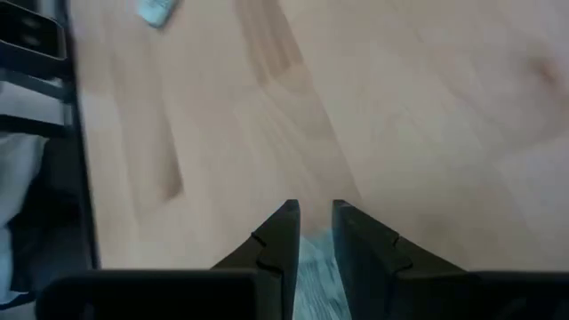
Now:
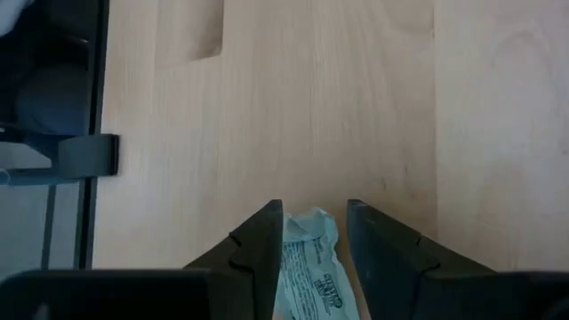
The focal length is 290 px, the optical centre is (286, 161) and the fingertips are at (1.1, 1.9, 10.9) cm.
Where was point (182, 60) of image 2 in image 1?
[157, 204]
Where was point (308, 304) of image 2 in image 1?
out of view
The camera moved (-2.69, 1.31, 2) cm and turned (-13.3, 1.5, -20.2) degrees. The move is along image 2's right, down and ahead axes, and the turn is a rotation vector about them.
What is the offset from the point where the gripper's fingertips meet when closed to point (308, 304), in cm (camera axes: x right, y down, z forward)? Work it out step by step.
Match in image 1: out of view, so can't triangulate
Depth by eye ~ 10.5 cm
Right of the camera = (x - centre x) * depth / focal length = (308 - 286) * 10.5 / 290 = 0.8 cm
Down from the camera = (y - centre y) * depth / focal length = (304 - 161) * 10.5 / 290 = 5.2 cm
From the fingertips = (right, down, depth) - fingertips = (0.8, 5.2, 10.5) - (1.1, 1.9, 10.9) = (-0.3, 3.3, -0.4) cm
If I closed now, would that point be between the fingertips? no
